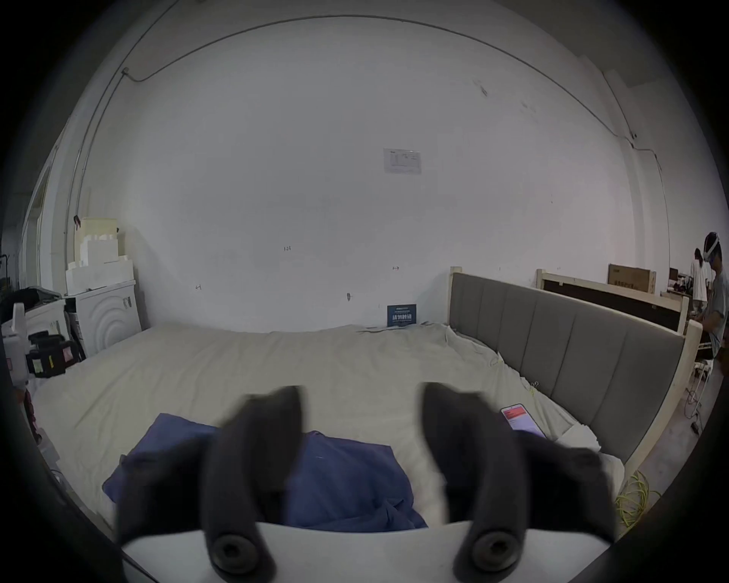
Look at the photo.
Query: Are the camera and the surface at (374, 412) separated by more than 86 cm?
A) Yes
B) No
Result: B) No
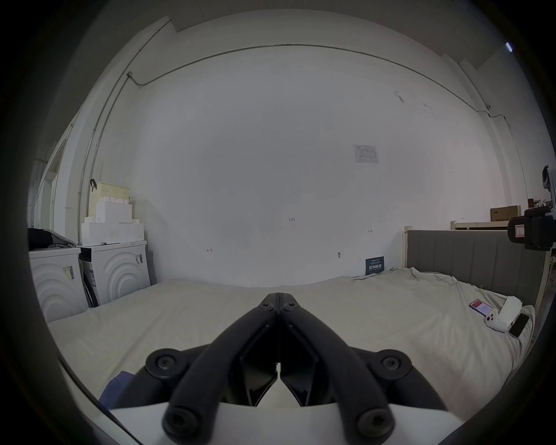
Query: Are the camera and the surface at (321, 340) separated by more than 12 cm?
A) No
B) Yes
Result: A) No
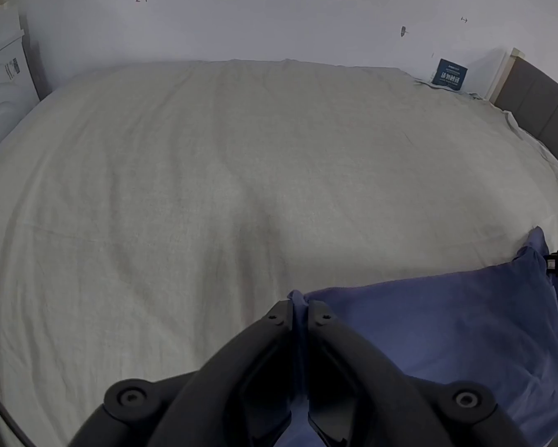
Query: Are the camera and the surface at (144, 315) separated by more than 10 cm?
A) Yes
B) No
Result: A) Yes
